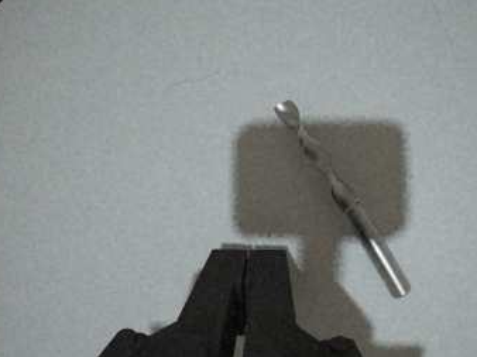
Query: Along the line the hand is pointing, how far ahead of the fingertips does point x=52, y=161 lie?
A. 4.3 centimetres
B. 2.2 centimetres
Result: A
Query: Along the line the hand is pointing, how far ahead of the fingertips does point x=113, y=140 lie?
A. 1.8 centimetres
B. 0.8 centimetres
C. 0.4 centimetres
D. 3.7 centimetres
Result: D
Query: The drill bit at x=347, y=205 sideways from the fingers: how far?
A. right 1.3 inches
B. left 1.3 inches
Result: A
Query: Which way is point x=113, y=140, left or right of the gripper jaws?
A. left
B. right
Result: A
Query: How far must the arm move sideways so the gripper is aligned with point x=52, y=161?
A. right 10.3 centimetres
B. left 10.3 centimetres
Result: B
